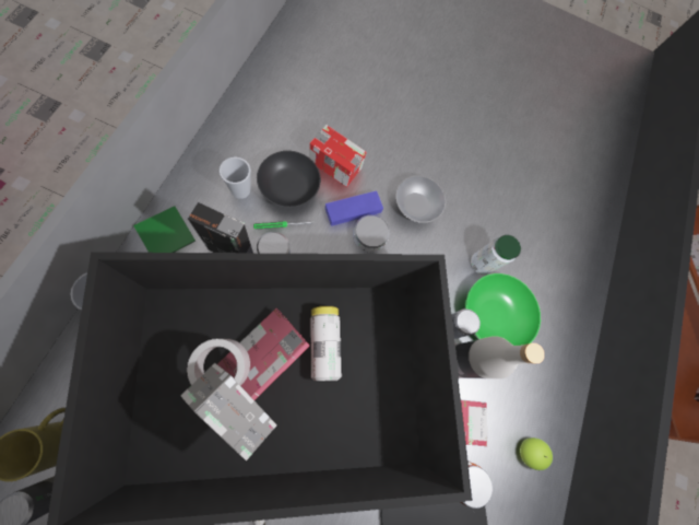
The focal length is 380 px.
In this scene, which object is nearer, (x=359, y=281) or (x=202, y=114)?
(x=359, y=281)

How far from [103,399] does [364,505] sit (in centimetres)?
45.6

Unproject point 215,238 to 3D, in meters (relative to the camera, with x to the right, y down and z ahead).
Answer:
(-0.261, -0.046, 0.746)

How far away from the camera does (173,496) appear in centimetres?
63.6

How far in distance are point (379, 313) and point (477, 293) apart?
0.803ft

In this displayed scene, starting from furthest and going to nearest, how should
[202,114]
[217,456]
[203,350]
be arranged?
[202,114] > [217,456] > [203,350]

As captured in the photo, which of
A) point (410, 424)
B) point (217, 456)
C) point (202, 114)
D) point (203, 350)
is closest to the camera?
point (203, 350)

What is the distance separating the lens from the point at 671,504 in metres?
1.656

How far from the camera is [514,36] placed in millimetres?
1196

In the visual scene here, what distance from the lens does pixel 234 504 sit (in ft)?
1.898

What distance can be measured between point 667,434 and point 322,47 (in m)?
1.190

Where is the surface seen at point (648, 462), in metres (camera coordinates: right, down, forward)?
(0.537, 0.358, 0.688)

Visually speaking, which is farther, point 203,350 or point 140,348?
point 140,348

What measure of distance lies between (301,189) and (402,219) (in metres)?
0.260

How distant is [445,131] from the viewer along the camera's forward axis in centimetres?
105.4

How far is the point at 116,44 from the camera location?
193.1 cm

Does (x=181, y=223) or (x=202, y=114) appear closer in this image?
(x=181, y=223)

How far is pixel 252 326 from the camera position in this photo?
0.831 metres

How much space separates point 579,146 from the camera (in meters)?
1.106

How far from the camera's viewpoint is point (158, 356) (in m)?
0.788

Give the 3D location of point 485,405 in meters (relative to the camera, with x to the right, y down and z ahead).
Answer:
(0.294, 0.308, 0.828)

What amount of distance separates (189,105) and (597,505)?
119.3 cm

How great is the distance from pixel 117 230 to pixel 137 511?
53.2 cm
